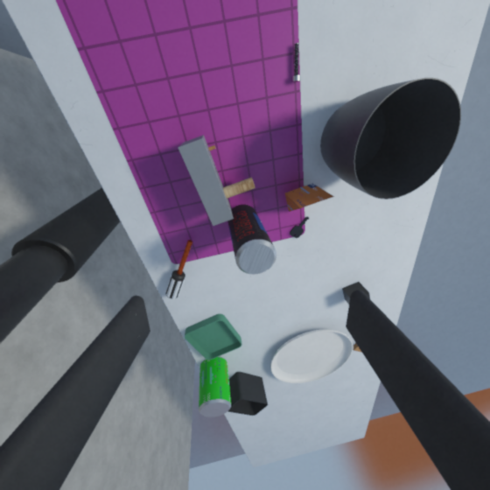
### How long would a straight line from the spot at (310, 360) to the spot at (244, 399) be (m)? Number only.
0.219

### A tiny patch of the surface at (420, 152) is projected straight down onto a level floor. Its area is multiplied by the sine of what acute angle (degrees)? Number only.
3

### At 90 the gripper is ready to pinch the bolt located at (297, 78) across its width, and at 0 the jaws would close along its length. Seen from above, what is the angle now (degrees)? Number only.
85

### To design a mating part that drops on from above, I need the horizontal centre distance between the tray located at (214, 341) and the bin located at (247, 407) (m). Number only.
0.239

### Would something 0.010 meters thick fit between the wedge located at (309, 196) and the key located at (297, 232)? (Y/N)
Y.

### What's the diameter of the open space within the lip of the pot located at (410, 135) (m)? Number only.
0.124

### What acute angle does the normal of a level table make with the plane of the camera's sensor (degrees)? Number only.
59

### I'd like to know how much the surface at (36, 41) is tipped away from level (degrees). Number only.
0

